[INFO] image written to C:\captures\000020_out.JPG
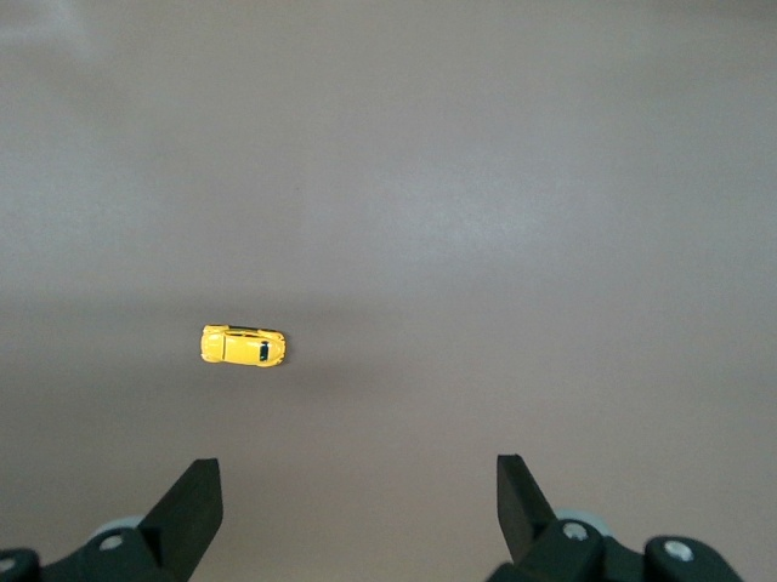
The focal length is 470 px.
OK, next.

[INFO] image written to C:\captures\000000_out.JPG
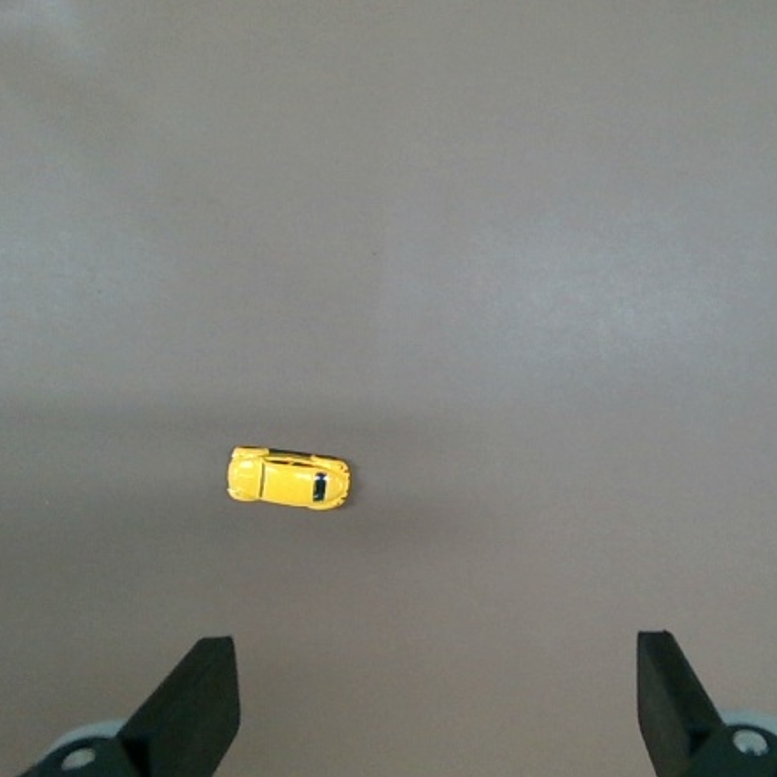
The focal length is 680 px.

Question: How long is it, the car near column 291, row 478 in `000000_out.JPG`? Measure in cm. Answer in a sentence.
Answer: At full length, the car near column 291, row 478 in `000000_out.JPG` measures close to 10.5 cm.

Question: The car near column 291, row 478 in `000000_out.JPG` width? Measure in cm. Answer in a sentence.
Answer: From the image, the width of the car near column 291, row 478 in `000000_out.JPG` is estimated at 4.5 cm.

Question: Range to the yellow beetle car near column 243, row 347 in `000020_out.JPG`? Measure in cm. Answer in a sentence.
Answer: By my estimate, the yellow beetle car near column 243, row 347 in `000020_out.JPG` is 57.1 cm from the camera.

